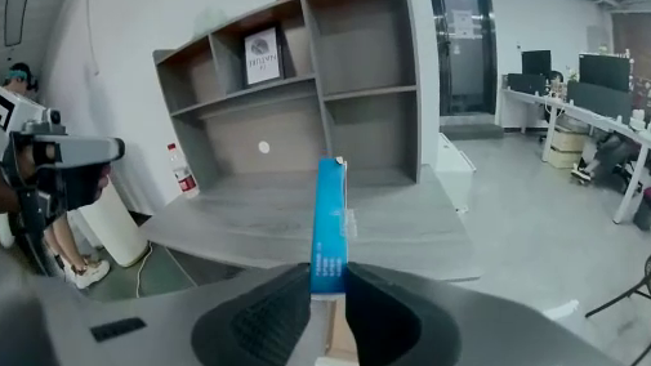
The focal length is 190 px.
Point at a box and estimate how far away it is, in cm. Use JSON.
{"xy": [330, 219], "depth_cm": 12.1}
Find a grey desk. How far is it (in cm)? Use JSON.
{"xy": [302, 210], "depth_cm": 52.1}
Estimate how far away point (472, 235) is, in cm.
101.7
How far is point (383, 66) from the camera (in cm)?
53.7
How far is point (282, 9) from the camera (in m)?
0.440
